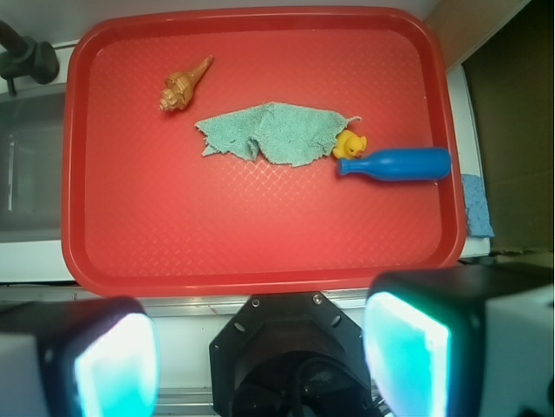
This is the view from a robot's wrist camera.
The yellow duck at (350,144) closer than 20 centimeters to the lens?
A: No
B: Yes
=> A
What's the depth to point (44,216)?
A: 57.9 centimeters
B: 30.2 centimeters
=> B
Depth of the sponge at (475,207) from the viewer?
A: 48.0 centimeters
B: 29.1 centimeters
=> B
What is the true 3D distance from point (19,289) to point (54,270)?
A: 5.0 centimeters
B: 9.8 centimeters
C: 37.3 centimeters
D: 19.2 centimeters
=> A
Using depth, how far is the sponge at (475,207) from the blue bottle at (396,164)?
A: 4.8 centimeters
B: 10.2 centimeters
=> B
What's the camera's distance to the blue bottle at (396,164)?
A: 58.7 centimeters
B: 28.2 centimeters
C: 13.5 centimeters
D: 6.5 centimeters
=> B
